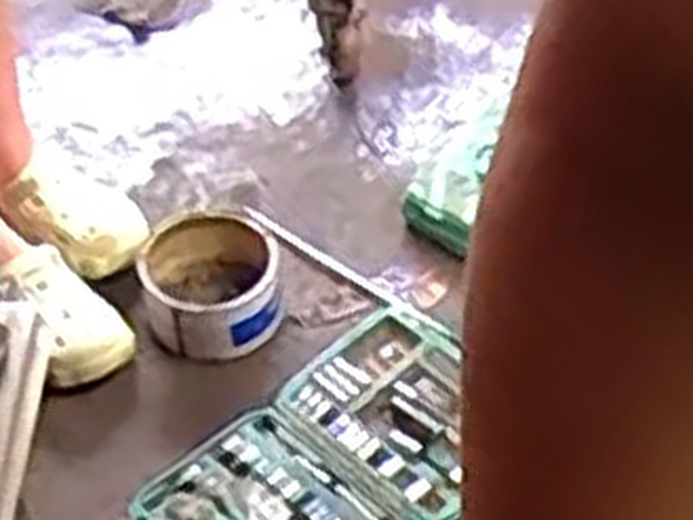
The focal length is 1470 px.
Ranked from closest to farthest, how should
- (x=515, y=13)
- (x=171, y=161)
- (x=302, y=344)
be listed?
(x=302, y=344) → (x=171, y=161) → (x=515, y=13)

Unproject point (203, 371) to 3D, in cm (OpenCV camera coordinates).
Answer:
(-15.9, 12.5, 167.0)

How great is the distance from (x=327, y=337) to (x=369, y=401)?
0.11 metres

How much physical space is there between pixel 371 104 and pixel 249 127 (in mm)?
166

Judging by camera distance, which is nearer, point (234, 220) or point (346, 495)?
point (346, 495)

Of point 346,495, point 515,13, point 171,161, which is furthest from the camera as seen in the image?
point 515,13

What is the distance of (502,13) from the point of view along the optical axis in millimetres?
2158

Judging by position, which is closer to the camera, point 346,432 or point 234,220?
point 346,432

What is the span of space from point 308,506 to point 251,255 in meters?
0.37

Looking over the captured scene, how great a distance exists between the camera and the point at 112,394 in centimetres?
163.1

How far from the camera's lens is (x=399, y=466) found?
1557 millimetres

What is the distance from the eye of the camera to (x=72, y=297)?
1.68 meters

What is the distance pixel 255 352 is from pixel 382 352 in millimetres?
145

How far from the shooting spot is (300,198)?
1.88 meters

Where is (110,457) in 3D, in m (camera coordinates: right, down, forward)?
(-0.247, 0.209, 1.585)

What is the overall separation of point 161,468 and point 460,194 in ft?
1.61

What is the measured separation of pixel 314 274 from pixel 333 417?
0.23m

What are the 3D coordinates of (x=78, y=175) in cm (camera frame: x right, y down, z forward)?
(-33.1, -10.5, 188.9)

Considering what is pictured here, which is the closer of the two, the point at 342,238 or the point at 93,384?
the point at 93,384

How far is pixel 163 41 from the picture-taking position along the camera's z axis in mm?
2091

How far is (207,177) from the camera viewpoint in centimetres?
189.6

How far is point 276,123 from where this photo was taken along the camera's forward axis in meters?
2.02

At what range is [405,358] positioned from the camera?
5.436 feet
